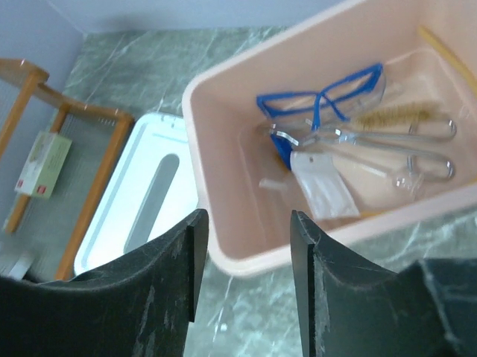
As seen in the frame, should the white packet be carried up or down to reach the bin at (361, 33)? Answer: up
To close up the space between the gripper and the bin at (361, 33), which way should the gripper move sideways? Answer: right
If you had to move the white packet by hand to line it up with the gripper, which sideways direction in the image would you move it? Answer: left
